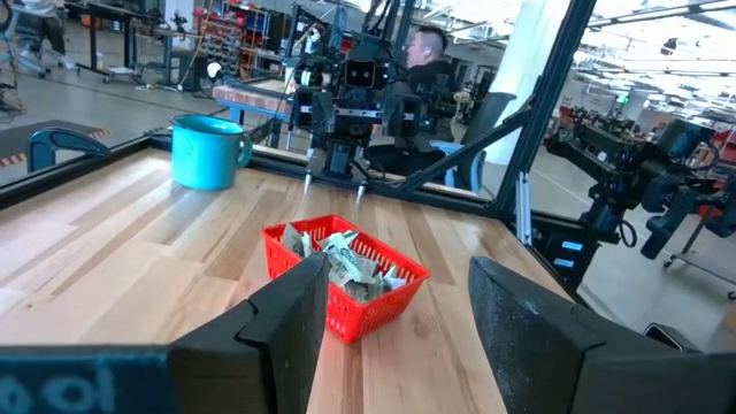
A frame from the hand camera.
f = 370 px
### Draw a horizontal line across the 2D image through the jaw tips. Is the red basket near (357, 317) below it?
yes

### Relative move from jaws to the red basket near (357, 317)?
2.3 cm to the left, then 14.4 cm down, then 17.8 cm forward

